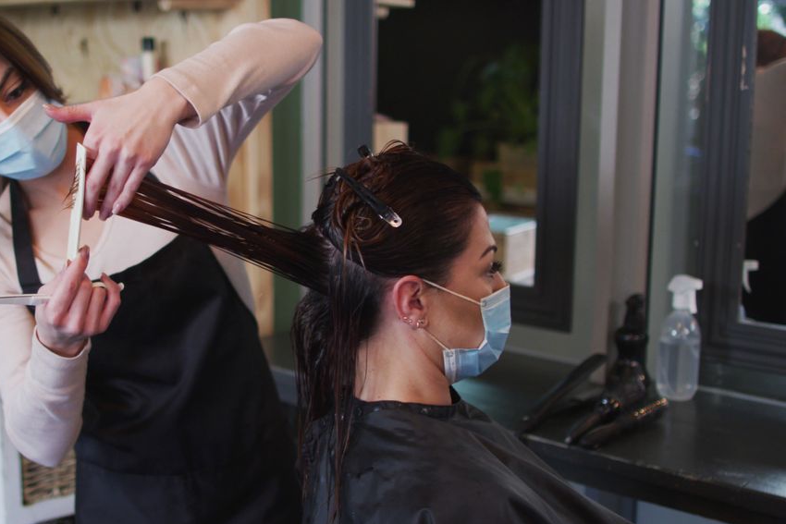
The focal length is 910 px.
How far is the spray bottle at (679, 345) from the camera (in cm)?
192.3
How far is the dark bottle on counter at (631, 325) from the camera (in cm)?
187.9
